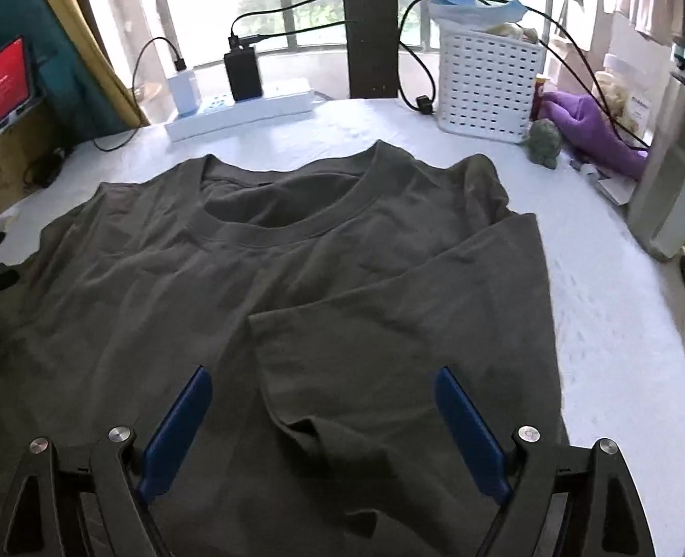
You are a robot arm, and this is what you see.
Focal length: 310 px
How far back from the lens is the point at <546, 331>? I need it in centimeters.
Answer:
13.1 centimeters
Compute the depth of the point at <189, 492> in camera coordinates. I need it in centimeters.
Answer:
10.8 centimeters
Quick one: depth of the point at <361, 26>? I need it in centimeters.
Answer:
30.8 centimeters
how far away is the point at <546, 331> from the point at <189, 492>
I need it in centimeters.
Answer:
18.9 centimeters
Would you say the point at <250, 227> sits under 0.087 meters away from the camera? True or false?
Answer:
false
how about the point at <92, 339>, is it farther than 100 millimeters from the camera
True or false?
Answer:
true
